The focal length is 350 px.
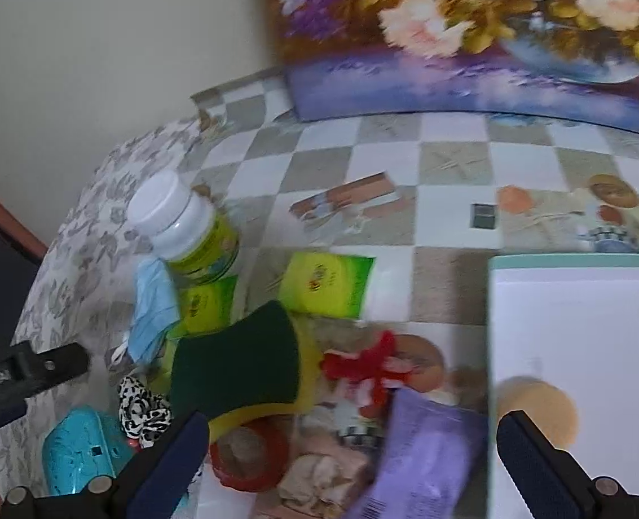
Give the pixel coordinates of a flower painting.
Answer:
(501, 8)

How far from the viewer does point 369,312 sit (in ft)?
0.78

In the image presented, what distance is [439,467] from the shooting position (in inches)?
6.14

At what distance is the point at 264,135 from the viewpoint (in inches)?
16.17

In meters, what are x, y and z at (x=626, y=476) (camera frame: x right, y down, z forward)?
(0.186, 0.124, 0.115)

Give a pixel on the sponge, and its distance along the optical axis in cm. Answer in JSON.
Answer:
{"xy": [241, 363], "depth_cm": 20.1}

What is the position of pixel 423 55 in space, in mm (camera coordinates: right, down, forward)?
(98, -212, 298)

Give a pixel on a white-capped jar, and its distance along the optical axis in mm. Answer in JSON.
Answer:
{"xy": [185, 227], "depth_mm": 239}

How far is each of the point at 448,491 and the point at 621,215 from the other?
257 mm

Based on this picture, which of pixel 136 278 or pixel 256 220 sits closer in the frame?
pixel 136 278

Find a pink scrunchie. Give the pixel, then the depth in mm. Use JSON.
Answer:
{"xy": [309, 497], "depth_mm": 166}

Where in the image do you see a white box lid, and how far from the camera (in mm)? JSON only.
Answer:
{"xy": [596, 307], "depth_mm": 179}

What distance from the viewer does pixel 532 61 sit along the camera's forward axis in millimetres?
258

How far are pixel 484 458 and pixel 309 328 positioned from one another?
14.9 centimetres

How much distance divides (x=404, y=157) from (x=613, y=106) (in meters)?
0.25

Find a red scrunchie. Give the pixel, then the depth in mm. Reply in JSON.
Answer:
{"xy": [377, 368], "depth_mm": 193}

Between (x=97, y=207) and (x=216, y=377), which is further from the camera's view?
(x=97, y=207)

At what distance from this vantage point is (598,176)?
234 mm

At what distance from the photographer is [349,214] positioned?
29.3 centimetres

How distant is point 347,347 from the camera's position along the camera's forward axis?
0.23 m

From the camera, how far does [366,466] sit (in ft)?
0.56

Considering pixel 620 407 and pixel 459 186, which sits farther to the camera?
pixel 459 186

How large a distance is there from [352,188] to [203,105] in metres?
0.30
